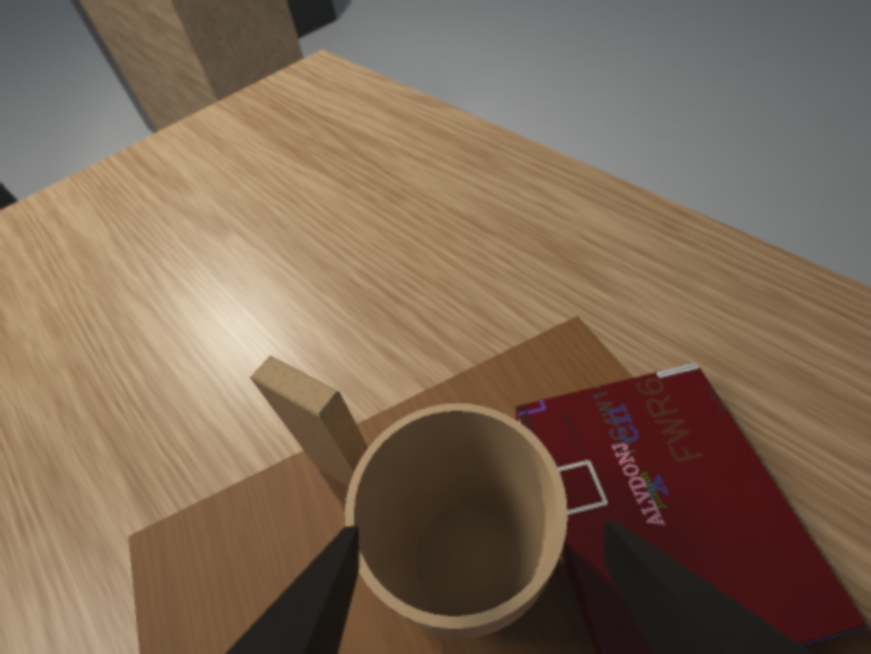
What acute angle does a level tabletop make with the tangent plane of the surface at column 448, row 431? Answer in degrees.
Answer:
roughly 88°
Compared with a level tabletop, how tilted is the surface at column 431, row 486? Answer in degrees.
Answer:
roughly 78°
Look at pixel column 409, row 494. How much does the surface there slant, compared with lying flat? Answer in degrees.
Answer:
roughly 80°
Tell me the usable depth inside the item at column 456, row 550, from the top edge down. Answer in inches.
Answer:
roughly 2.7 inches
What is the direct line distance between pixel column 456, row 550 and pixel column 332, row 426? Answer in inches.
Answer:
roughly 3.2 inches
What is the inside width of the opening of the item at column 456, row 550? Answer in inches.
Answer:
roughly 2.5 inches
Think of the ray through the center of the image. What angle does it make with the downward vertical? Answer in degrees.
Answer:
roughly 38°
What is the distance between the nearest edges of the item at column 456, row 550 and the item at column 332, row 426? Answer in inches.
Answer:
roughly 0.7 inches
